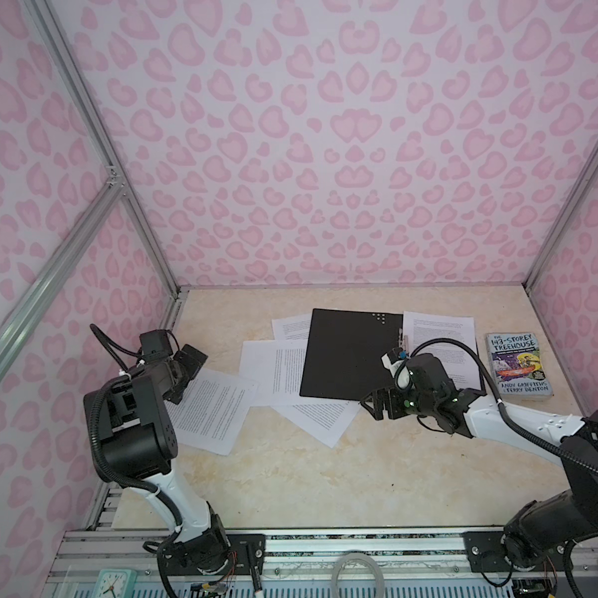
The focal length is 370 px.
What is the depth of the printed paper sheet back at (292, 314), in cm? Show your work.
Edge pixels: (274, 314), (311, 313)
Actual size ≈ 11.3 cm
Size in pixels = √((311 - 274)² + (314 - 313)²) = 37 px
Distance from the camera = focal length · actual size / size in pixels = 370 · 11.3 / 37 = 113.0 cm
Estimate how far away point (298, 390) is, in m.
0.987
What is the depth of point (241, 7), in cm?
72.5
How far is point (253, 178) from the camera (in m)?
0.987
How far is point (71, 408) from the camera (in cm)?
81.1
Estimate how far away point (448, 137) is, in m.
0.912
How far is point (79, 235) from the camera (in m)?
0.790
